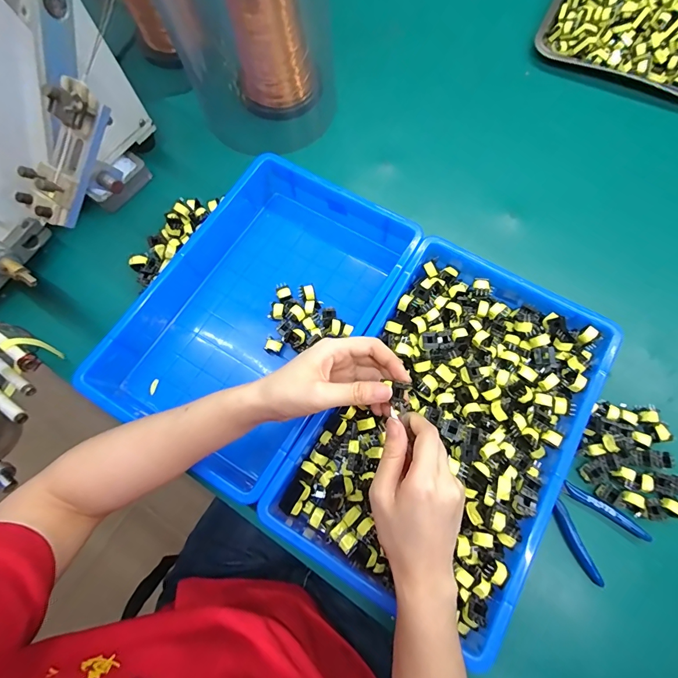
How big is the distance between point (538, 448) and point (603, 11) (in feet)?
2.166

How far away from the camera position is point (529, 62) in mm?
590

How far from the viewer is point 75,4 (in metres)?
0.343

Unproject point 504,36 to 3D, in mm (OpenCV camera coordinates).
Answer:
(273, -496, 600)

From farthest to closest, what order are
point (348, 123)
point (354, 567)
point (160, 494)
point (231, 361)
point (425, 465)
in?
1. point (160, 494)
2. point (348, 123)
3. point (231, 361)
4. point (354, 567)
5. point (425, 465)

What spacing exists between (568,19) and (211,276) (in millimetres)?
679

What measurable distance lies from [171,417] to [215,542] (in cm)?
28.1

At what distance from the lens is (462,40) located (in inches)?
23.65

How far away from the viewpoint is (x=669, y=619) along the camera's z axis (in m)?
0.494

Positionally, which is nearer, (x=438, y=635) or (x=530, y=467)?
(x=438, y=635)

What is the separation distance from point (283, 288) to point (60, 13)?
12.43 inches

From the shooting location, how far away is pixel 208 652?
1.020ft

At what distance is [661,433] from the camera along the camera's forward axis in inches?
15.81

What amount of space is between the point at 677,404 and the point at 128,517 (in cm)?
129.6

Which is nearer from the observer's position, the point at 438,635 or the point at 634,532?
the point at 438,635

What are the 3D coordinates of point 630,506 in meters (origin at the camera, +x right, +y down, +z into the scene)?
(0.313, 0.179, 0.388)

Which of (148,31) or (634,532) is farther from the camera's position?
(148,31)

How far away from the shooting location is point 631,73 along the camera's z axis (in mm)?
548

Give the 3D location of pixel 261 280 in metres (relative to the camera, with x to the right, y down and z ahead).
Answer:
(-0.104, -0.079, 0.505)

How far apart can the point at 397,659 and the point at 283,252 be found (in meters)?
0.457

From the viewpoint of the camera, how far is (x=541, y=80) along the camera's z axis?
0.583m

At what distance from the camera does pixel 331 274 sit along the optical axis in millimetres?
505

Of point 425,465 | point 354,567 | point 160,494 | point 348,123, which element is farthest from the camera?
point 160,494
